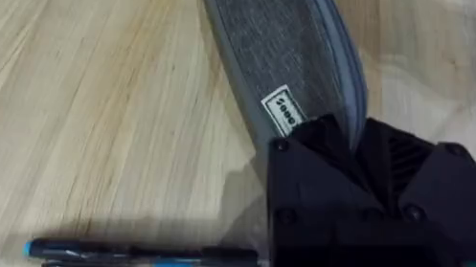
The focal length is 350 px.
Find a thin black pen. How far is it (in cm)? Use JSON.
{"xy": [140, 251], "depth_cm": 20.2}
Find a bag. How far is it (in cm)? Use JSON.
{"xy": [278, 37], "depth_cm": 21.4}
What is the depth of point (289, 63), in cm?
21.0
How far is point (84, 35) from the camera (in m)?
0.259
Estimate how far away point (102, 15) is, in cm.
26.9
